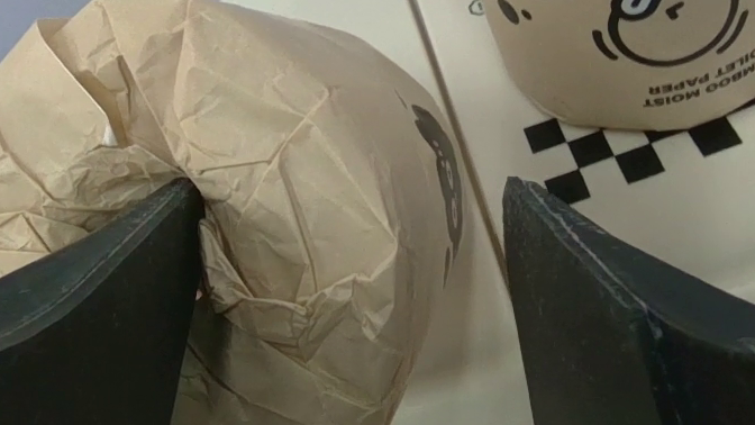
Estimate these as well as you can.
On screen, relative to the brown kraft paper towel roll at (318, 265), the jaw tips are higher.
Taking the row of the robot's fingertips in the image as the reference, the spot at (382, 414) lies below it.
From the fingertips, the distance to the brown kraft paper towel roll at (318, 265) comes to 0.8 in.
